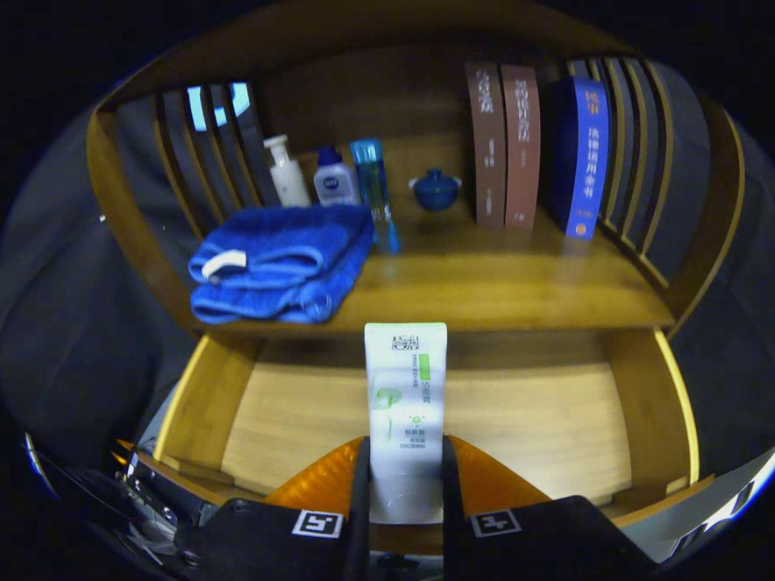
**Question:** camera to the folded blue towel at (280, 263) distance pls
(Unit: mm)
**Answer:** It's about 241 millimetres away.

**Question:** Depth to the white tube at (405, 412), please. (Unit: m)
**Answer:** Looks like 0.130 metres.

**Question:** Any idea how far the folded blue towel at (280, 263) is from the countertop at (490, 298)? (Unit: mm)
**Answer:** About 196 millimetres apart.

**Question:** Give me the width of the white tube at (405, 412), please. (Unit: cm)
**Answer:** Probably around 3.5 centimetres.

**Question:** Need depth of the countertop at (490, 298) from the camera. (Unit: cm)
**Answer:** Approximately 24.9 centimetres.

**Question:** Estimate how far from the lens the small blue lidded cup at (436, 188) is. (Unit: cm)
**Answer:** About 34.2 centimetres.

